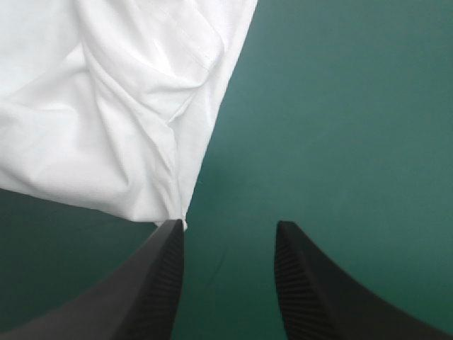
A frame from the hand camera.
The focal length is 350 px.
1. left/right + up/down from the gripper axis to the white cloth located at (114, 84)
0.072 metres left; 0.036 metres up
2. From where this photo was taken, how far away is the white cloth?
About 0.222 metres
